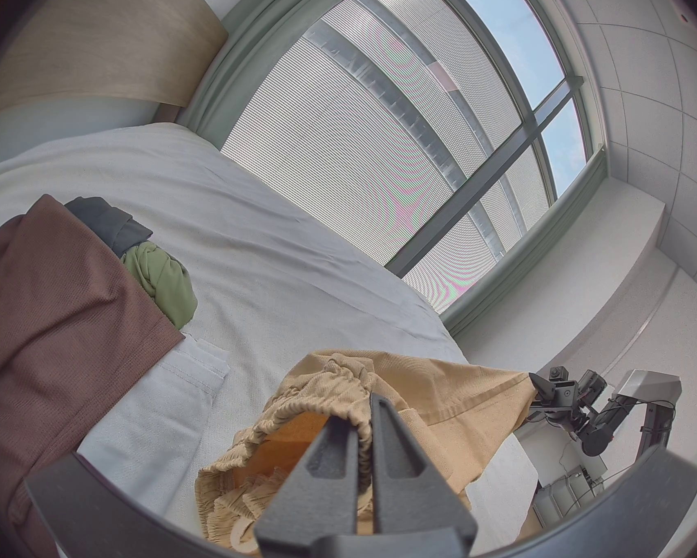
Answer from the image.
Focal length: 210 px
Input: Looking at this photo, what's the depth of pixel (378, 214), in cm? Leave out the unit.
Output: 136.2
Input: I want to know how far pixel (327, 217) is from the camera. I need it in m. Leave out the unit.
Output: 1.285
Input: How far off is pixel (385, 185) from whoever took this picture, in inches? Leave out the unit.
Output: 49.4
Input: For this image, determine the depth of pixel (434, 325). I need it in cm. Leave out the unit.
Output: 118.3
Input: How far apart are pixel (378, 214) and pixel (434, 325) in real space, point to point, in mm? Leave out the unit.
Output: 789
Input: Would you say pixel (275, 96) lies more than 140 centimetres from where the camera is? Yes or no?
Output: no
